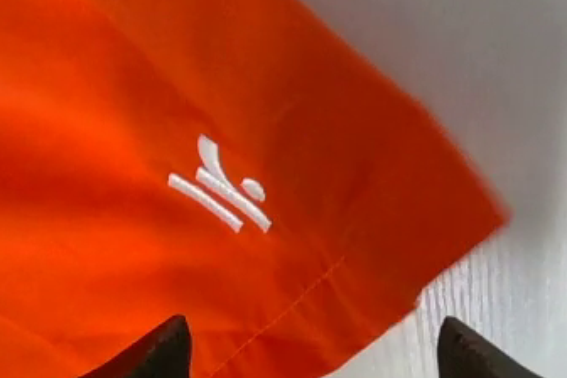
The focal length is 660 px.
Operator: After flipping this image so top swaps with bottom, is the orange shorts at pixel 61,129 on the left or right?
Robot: left
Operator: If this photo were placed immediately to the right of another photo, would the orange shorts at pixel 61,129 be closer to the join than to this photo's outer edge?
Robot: yes
